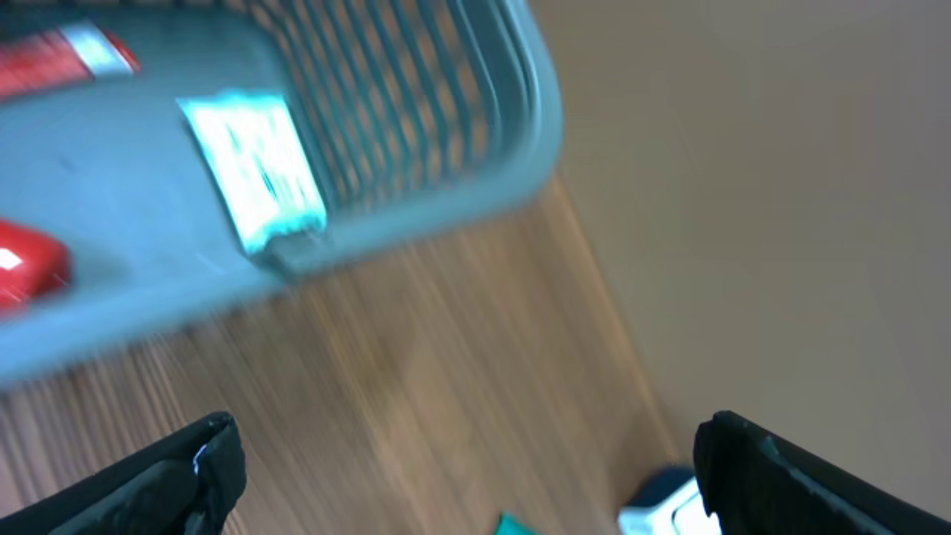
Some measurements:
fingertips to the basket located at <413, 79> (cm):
26.4
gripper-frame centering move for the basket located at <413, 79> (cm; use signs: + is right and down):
(-4.0, -4.6)
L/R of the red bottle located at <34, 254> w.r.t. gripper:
left
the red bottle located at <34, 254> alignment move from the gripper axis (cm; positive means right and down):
(-25.9, 4.4)
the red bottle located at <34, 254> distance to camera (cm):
28.0
